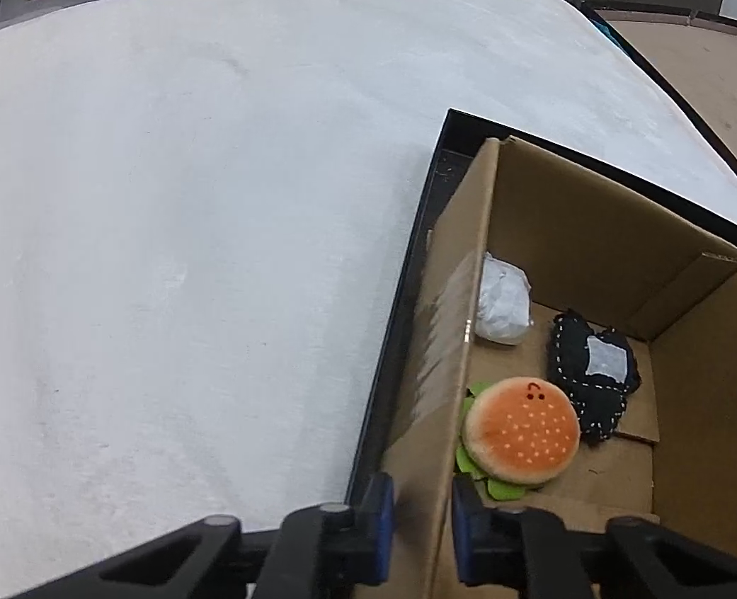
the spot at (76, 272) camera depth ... 10.6 in
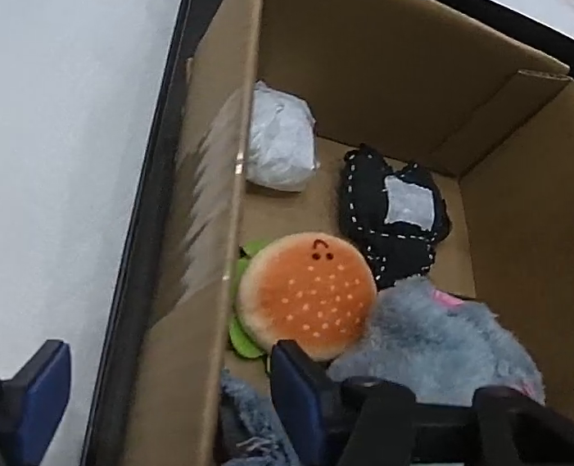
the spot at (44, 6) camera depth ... 11.3 in
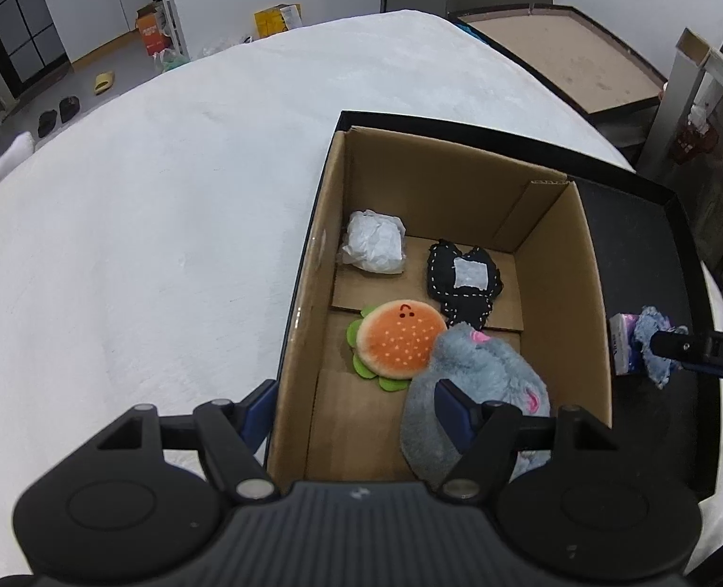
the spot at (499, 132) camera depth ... 11.6 in
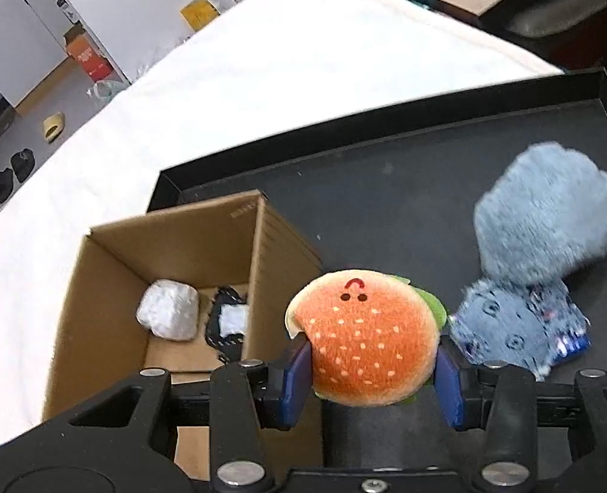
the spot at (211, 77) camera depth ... 22.2 in
